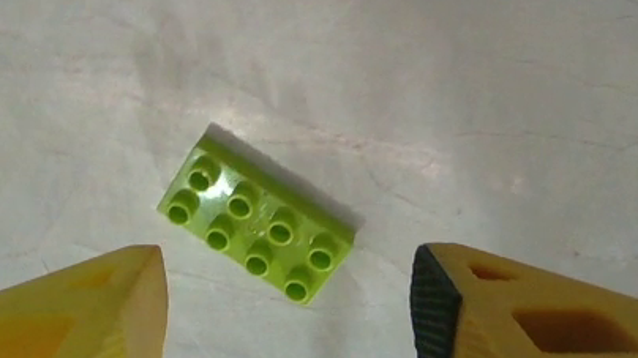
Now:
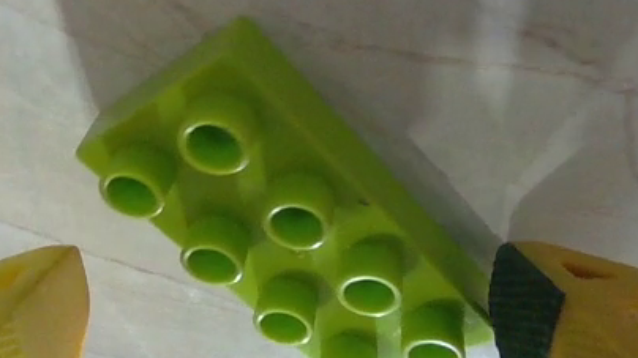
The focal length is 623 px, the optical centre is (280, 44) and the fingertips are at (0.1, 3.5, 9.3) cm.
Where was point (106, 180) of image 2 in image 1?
[167, 209]
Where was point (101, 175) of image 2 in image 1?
[166, 210]
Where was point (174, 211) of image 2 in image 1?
[200, 219]
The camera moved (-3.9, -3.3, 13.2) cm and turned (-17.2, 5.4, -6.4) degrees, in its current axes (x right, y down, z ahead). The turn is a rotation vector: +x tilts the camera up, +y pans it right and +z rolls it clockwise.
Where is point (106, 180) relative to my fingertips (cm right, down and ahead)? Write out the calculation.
In image 1: (167, 209)
Lens distortion: small
Without the rotation = (167, 209) rotated by (17.2, -5.4, 6.4) degrees = (102, 3)
Shift in y = 3 - 180 = -177 px
Pixels from centre = 3 - 44 = -41 px
Depth = (focal length * move down - pixels from centre * move ahead) / shift = (623 * (-3.3) - (-41) * 13.2) / (-177) = (-2055.9 - (-541.2)) / (-177) = -1514.7 / (-177) = 8.6 cm
Right of the camera = (x - centre x) * depth / focal length = (106 - 280) * 8.6 / 623 = -2.4 cm
Down from the camera = (y - centre y) * depth / focal length = (180 - 44) * 8.6 / 623 = 1.9 cm
Offset = (right, down, depth) - fingertips = (-2.4, 1.9, 8.6) - (0.1, 3.5, 9.3) = (-2.5, -1.6, -0.7) cm
Would the fingertips close on that exact spot? maybe
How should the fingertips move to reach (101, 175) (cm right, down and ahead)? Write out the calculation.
In image 1: (166, 210)
Lens distortion: small
Without the rotation = (166, 210) rotated by (17.2, -5.4, 6.4) degrees = (101, 4)
Shift in y = 4 - 175 = -171 px
Pixels from centre = 4 - 44 = -40 px
Depth = (focal length * move down - pixels from centre * move ahead) / shift = (623 * (-3.3) - (-40) * 13.2) / (-171) = (-2055.9 - (-528)) / (-171) = -1527.9 / (-171) = 8.9 cm
Right of the camera = (x - centre x) * depth / focal length = (101 - 280) * 8.9 / 623 = -2.6 cm
Down from the camera = (y - centre y) * depth / focal length = (175 - 44) * 8.9 / 623 = 1.9 cm
Offset = (right, down, depth) - fingertips = (-2.6, 1.9, 8.9) - (0.1, 3.5, 9.3) = (-2.7, -1.6, -0.4) cm
Would the fingertips close on that exact spot? maybe
